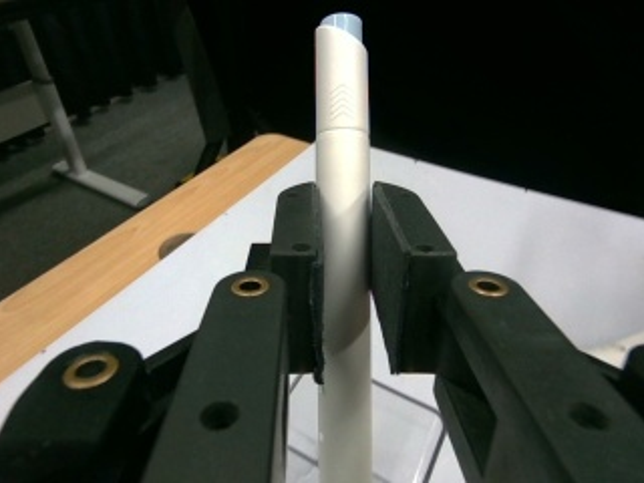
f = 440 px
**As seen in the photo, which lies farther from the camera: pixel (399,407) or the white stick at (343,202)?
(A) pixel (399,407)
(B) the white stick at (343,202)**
(A)

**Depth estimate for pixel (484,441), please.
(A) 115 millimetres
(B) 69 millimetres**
(B)

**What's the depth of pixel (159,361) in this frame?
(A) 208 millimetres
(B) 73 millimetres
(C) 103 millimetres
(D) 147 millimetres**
(B)

